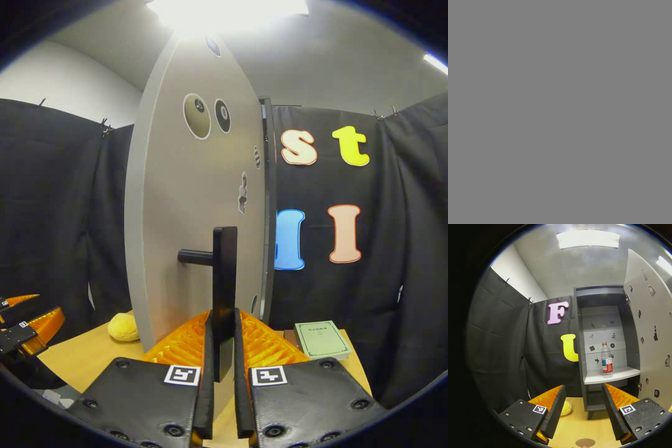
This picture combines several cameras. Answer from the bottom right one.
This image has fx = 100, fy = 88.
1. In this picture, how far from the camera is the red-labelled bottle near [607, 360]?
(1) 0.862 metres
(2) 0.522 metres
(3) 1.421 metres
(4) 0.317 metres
(2) 0.522 metres
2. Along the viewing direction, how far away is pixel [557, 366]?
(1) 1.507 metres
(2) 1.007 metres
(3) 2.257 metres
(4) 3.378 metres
(2) 1.007 metres
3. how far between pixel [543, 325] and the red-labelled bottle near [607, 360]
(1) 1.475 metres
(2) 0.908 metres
(2) 0.908 metres
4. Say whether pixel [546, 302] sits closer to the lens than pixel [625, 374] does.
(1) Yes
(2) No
(2) No
